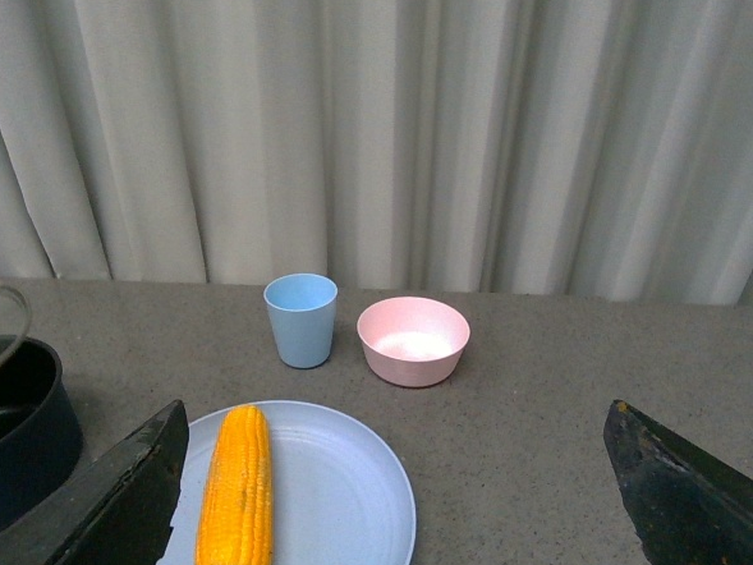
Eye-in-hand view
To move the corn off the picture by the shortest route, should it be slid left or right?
Left.
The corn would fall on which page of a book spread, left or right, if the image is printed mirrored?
Right.
